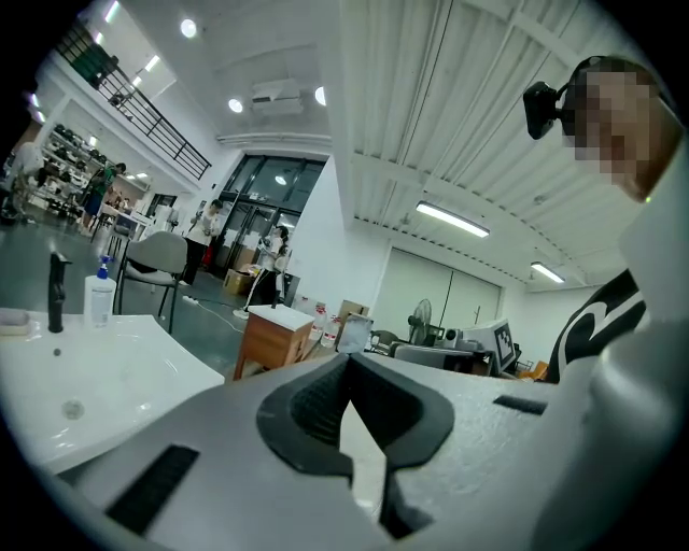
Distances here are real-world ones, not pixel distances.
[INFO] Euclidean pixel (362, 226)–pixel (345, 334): 2.5 meters.
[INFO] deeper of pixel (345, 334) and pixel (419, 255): Pixel (419, 255).
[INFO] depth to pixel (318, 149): 4.3 meters.
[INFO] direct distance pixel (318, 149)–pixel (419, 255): 4.3 meters.
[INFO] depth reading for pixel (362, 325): 3.0 meters.
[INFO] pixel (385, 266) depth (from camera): 3.7 meters.
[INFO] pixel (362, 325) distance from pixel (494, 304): 3.8 meters.
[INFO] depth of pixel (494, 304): 3.5 meters.
